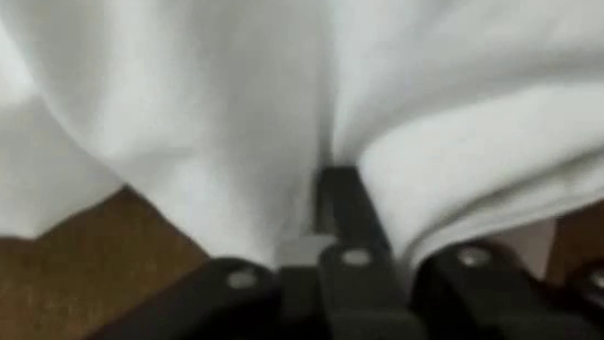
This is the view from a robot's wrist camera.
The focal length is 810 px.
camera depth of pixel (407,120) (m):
0.158
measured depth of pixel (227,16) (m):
0.160
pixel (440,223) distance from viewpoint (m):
0.145
